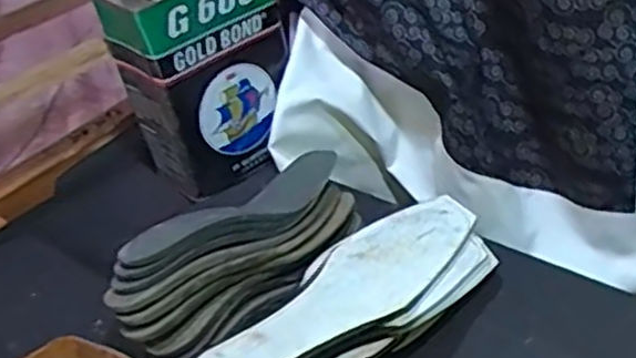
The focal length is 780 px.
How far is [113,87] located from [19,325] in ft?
2.367

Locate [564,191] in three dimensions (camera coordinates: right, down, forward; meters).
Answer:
(0.285, 0.014, 0.878)

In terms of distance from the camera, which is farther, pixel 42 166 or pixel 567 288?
pixel 42 166

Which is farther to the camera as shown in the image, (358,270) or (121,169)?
(121,169)

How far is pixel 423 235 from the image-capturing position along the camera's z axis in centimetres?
69.9

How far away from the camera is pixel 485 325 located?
686 millimetres

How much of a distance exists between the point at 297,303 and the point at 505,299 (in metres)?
0.194

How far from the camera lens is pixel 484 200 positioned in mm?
889

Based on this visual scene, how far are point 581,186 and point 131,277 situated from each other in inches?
19.26

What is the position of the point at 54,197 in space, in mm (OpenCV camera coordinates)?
(-331, 24, 1029)

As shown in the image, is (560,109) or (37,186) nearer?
(560,109)

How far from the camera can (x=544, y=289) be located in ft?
2.281

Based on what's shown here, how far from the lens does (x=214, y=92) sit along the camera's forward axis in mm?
871

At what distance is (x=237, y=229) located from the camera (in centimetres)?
68.9

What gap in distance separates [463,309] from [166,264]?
10.46 inches

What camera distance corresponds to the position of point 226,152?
91.8 centimetres

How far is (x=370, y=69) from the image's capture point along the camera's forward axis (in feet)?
3.069

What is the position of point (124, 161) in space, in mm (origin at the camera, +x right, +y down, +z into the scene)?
(-243, -22, 1018)

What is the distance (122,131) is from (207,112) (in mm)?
253

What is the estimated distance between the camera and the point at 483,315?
69.3 centimetres

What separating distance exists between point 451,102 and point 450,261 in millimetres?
221

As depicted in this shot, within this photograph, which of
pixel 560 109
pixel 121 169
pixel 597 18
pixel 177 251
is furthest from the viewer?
pixel 121 169

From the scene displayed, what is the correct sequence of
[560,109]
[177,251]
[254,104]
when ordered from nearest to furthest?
1. [177,251]
2. [560,109]
3. [254,104]
